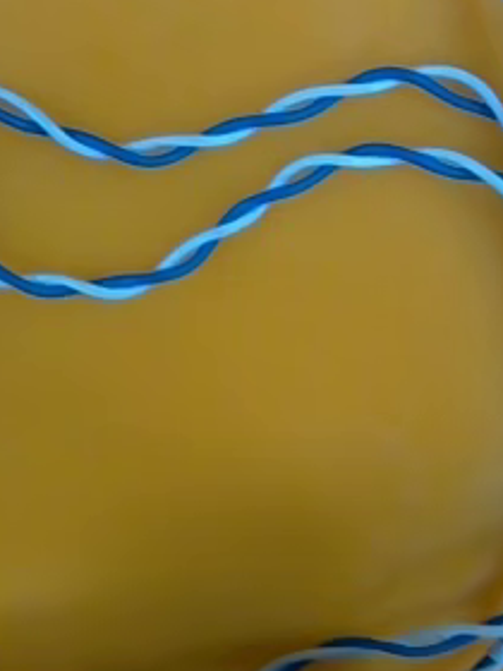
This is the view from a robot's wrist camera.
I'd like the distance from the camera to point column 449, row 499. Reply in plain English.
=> The z-distance from the camera to point column 449, row 499 is 111 millimetres.
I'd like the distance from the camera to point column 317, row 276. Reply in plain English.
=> The z-distance from the camera to point column 317, row 276 is 100 millimetres.
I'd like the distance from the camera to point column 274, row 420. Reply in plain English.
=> The z-distance from the camera to point column 274, row 420 is 105 millimetres.
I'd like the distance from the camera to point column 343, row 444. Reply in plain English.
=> The z-distance from the camera to point column 343, row 444 is 107 millimetres.
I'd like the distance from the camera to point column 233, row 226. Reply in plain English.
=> The z-distance from the camera to point column 233, row 226 is 95 millimetres.
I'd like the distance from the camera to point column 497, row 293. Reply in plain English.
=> The z-distance from the camera to point column 497, row 293 is 102 millimetres.
